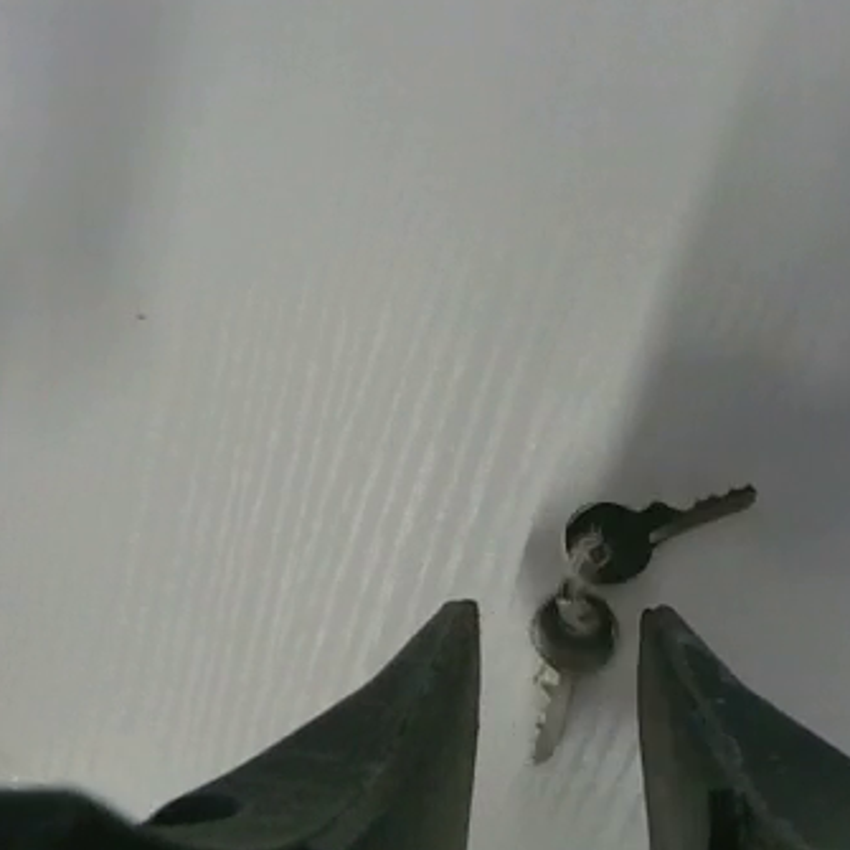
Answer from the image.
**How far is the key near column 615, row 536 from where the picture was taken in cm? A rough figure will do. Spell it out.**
sixteen centimetres

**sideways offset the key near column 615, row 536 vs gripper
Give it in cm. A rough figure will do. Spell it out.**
right one centimetre

